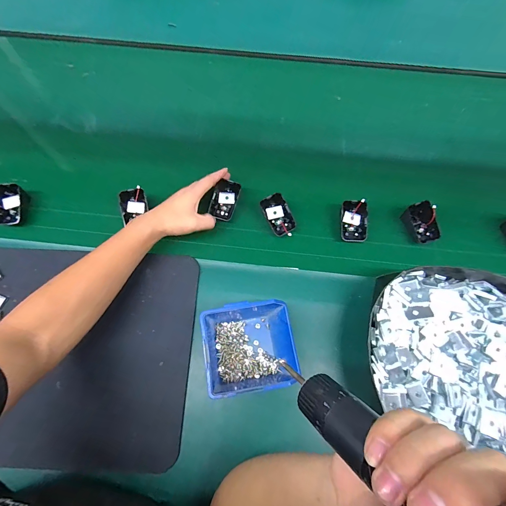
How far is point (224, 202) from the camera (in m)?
0.50
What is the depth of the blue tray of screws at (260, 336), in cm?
41.1
